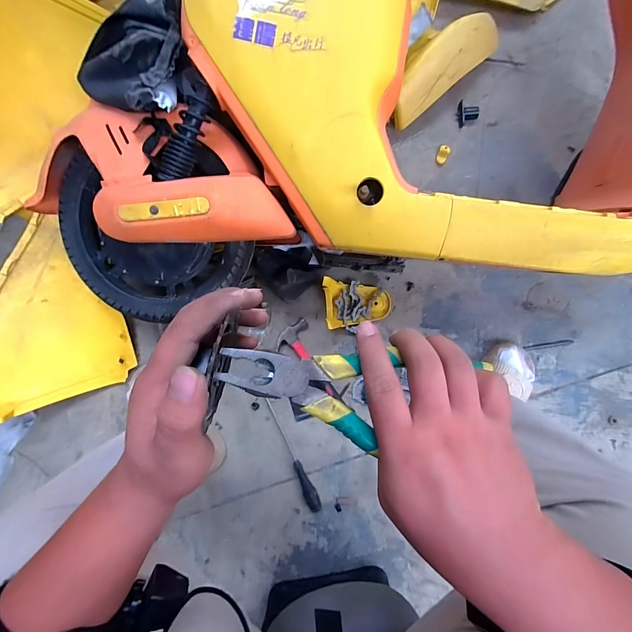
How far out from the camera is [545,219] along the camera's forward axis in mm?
495

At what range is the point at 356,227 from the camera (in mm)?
538

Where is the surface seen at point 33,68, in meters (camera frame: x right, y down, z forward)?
(-0.508, -0.446, 0.587)

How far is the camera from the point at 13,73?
576 mm

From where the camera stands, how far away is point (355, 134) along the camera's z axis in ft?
1.602

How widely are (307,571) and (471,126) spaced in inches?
43.61

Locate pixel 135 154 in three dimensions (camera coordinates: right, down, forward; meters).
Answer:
(-0.300, -0.268, 0.541)

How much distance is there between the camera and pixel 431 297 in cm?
77.3

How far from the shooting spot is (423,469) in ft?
0.620

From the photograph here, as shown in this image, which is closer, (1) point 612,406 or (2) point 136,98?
(2) point 136,98

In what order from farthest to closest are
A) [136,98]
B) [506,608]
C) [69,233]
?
[69,233], [136,98], [506,608]

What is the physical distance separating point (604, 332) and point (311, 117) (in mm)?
803

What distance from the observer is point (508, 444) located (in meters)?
0.201

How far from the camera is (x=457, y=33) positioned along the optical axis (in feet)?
2.254

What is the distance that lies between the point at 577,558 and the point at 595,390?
0.762 m

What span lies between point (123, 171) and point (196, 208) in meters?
0.148

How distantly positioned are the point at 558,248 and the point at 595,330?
0.394 m

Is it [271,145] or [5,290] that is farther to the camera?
[5,290]

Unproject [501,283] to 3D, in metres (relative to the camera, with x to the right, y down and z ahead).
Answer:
(0.438, -0.077, 0.770)

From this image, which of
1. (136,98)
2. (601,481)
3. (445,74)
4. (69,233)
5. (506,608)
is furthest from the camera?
(445,74)

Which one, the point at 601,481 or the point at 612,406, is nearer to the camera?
the point at 601,481

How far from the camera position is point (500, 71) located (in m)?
0.806
